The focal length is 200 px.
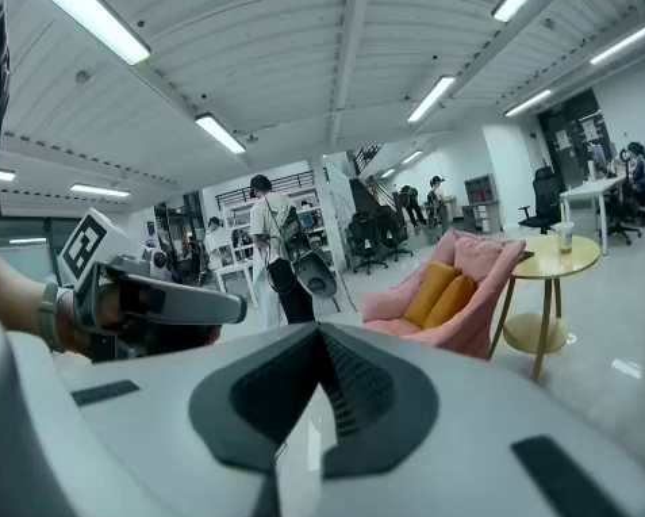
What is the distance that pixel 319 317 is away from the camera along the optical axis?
2540 millimetres

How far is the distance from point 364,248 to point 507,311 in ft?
9.513

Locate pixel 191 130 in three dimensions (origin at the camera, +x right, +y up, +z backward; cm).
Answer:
(-182.8, 169.2, -217.7)

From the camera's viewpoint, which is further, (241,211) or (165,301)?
(241,211)

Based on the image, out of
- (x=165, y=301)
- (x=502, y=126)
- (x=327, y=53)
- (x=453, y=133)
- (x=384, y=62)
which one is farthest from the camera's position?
(x=453, y=133)

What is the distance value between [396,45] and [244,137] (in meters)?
2.483

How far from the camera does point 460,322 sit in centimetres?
60.7

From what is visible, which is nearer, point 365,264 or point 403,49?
point 403,49

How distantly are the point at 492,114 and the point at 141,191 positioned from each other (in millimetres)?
7951

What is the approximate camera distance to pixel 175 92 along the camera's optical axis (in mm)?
1425

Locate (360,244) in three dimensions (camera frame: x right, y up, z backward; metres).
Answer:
(0.699, 0.255, -3.737)

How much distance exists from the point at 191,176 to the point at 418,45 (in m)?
4.517

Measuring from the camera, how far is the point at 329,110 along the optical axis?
2.631 meters

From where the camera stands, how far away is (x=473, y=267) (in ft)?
2.621

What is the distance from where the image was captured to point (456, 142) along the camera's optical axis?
4.145m

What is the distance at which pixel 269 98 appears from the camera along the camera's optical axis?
2095 mm

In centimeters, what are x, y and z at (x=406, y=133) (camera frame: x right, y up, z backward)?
(185.6, 269.2, -374.4)

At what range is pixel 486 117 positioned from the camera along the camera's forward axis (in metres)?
3.252

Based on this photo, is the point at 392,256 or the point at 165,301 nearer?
the point at 165,301

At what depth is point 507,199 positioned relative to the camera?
351.7 centimetres

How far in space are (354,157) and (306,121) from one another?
1976 millimetres

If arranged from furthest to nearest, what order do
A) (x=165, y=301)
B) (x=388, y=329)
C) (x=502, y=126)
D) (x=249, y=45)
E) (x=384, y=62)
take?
(x=502, y=126) → (x=384, y=62) → (x=249, y=45) → (x=388, y=329) → (x=165, y=301)

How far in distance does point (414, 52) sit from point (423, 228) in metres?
3.438
